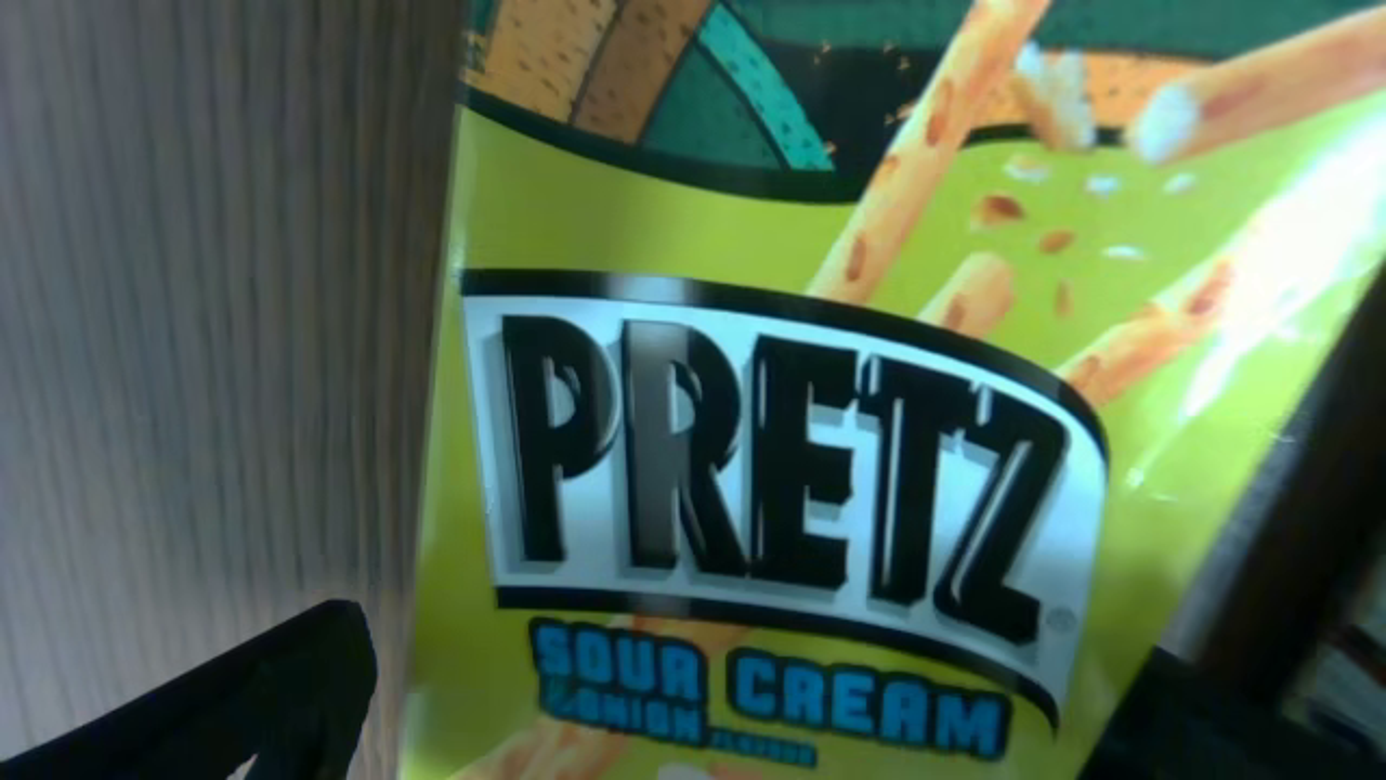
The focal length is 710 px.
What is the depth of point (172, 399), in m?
0.123
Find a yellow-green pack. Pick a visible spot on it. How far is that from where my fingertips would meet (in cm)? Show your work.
Where the fingertips would meet: at (692, 640), depth ≈ 9.5 cm
Yellow-green pack: at (912, 263), depth ≈ 5.9 cm
Ahead = object depth - fingertip depth = 5.9 - 9.5 = -3.6 cm
Right of the fingertips ≈ 1.9 cm
Down from the fingertips ≈ -4.5 cm
Straight-line distance = √(ahead² + right² + down²) = √((-3.6)² + 1.9² + (-4.5)²) = 6.1 cm
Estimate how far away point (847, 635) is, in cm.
7.1
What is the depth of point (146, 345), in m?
0.120
